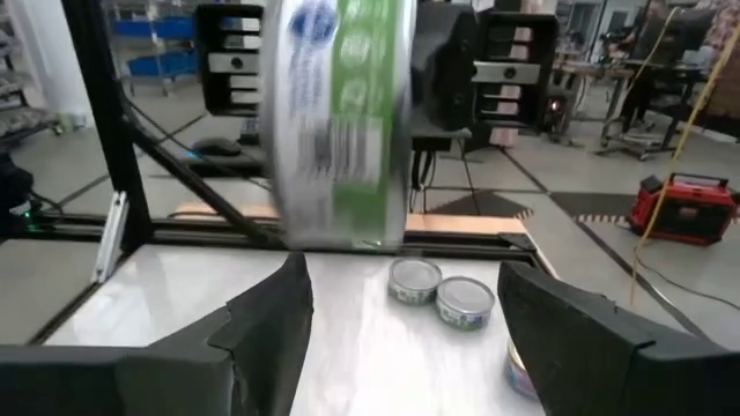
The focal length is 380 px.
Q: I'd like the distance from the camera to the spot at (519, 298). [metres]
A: That's 0.093 metres.
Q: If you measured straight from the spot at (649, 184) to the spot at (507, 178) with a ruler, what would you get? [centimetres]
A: roughly 107.1 centimetres
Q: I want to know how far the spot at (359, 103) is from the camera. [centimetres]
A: I'd estimate 8.6 centimetres.
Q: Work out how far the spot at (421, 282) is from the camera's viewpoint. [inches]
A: Looks like 22.9 inches.
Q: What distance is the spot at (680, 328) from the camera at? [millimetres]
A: Maybe 1725 millimetres.
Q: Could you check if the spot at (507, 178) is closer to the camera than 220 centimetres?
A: no
